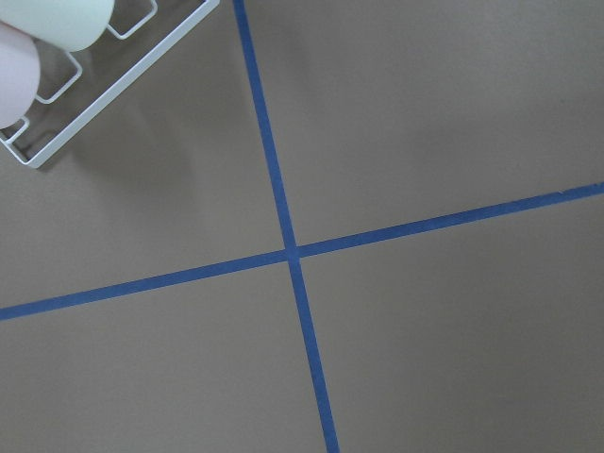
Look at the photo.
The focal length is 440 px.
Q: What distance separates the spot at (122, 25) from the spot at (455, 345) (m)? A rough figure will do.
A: 0.41 metres
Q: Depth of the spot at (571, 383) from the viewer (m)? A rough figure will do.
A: 0.36 metres
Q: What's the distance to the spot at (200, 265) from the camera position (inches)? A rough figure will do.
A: 15 inches
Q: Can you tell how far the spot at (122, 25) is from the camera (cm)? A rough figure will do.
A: 40 centimetres
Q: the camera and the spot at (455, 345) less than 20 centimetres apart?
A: no
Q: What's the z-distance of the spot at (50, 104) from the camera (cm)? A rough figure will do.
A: 39 centimetres
